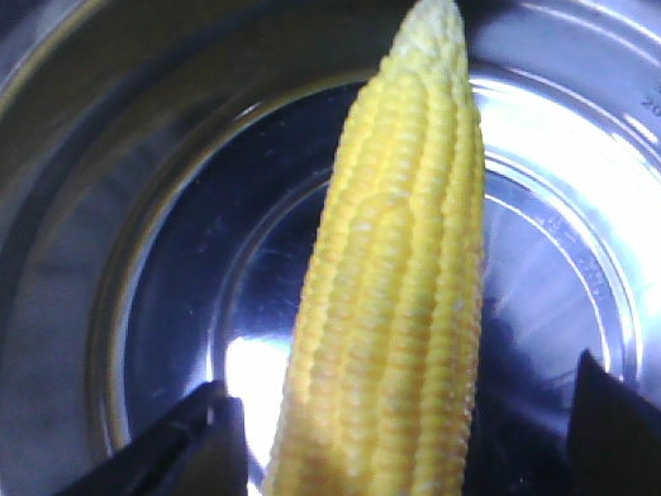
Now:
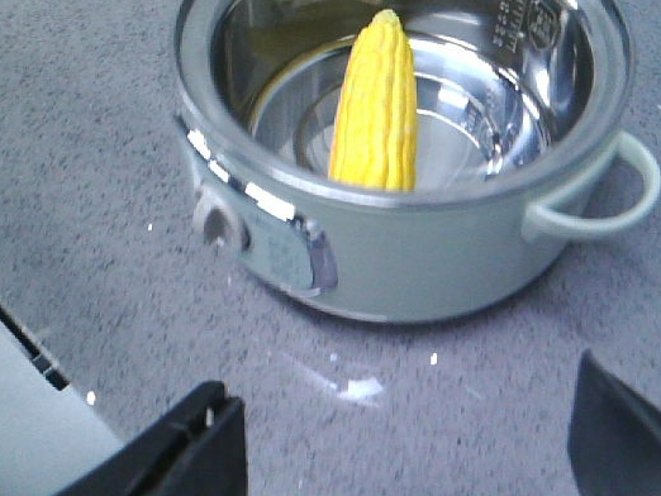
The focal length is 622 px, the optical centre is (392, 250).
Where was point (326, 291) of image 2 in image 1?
out of view
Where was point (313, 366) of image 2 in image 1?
out of view
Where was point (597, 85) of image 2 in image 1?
out of view
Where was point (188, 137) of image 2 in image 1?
out of view
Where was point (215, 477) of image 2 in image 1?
on the gripper
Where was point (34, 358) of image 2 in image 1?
out of view
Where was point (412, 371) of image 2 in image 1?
out of view
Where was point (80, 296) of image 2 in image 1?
out of view
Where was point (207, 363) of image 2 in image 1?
out of view
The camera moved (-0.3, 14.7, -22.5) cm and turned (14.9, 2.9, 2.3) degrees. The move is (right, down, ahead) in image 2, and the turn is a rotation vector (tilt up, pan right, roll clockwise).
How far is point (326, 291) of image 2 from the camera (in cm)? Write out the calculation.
In image 1: out of view, so can't triangulate
Estimated depth: about 33.1 cm
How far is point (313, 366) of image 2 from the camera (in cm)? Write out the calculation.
In image 1: out of view, so can't triangulate
Estimated depth: about 36.9 cm
